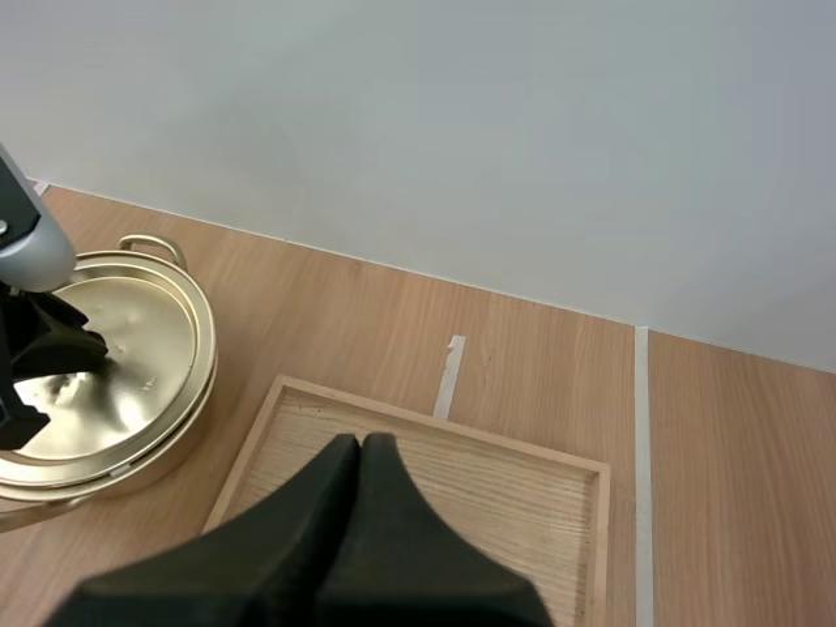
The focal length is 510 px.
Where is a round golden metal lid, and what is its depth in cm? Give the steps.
Location: (149, 310)
Edge pixels: (69, 483), (164, 261)
Size in the image = sqrt((164 - 69)**2 + (483 - 261)**2) = 241 px
Real size ~ 16.6 cm
Depth = focal length * real size / size in the image = 510 * 16.6 / 241 = 35.1 cm
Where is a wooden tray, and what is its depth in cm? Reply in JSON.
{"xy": [529, 503], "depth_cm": 36.6}
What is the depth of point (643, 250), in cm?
39.8
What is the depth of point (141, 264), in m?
0.38
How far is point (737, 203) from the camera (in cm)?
34.4
